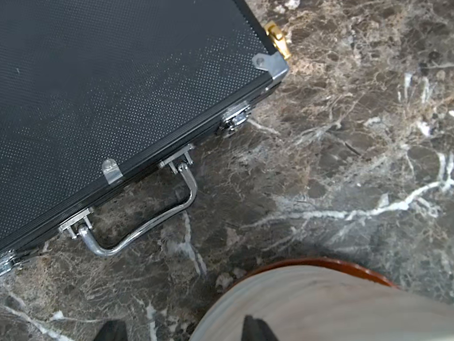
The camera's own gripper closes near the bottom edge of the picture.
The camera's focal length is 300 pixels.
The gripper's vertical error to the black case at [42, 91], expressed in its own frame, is 1.3 in up.
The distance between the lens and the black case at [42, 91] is 8.7 in.
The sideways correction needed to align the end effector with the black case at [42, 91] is 4.1 in to the left.
